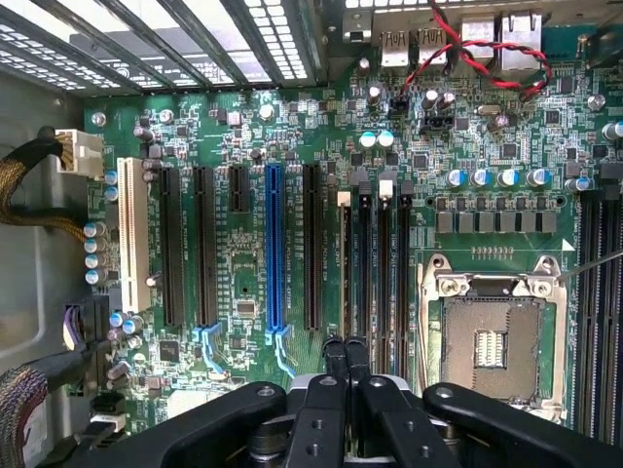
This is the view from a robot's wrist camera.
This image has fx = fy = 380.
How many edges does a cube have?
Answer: A cube has 12 edges.
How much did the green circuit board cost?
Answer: I can't tell its price from a photo.
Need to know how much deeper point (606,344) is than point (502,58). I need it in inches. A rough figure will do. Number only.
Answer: 1
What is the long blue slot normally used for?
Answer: Plugging in an expansion card
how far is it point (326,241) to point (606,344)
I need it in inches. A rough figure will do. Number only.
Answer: 6
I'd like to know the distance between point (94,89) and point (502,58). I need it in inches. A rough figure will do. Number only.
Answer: 8
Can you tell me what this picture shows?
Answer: A black robotic gripper is held over a green computer circuit board with slots, connectors and cables inside a metal case.
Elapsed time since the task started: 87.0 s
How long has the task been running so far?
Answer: It has been running for 87.0 seconds.
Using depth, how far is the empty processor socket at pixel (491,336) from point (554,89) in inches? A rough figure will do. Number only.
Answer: 5
